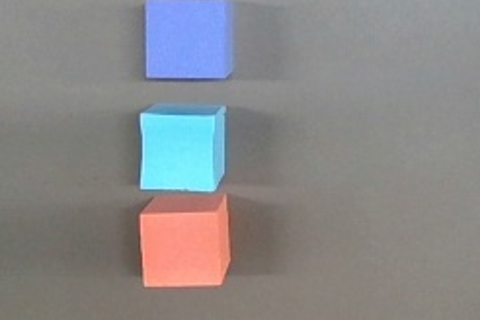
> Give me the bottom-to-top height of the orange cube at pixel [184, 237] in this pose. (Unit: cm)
About 6.0 cm
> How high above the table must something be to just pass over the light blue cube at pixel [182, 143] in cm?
About 6.2 cm
